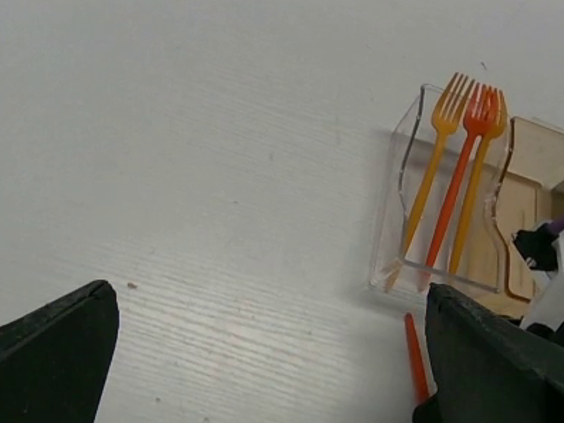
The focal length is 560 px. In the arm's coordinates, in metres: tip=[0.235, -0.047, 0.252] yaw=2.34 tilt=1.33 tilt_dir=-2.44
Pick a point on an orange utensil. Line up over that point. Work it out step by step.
Orange utensil: at (500, 111)
Going straight down, the gripper lands at: (175, 412)
Offset right in the picture ≈ 0.228 m
Offset up in the picture ≈ 0.231 m
Picture right, in the arm's axes = (cos(yaw), sin(yaw)) = (cos(2.34), sin(2.34)) = (-0.696, 0.718)
Picture up, in the arm's axes = (-sin(yaw), cos(yaw)) = (-0.718, -0.696)
Move = offset right × picture right + offset up × picture up = 0.228 × (-0.696, 0.718) + 0.231 × (-0.718, -0.696) = (-0.325, 0.003) m
Target = tip + move = (0.235, -0.047) + (-0.325, 0.003) = (-0.090, -0.044) m
Length of the move = √((-0.325)² + 0.003²) = 0.325 m
Already lined up (within 0.02 m)? 0.325 ≥ 0.02, so no
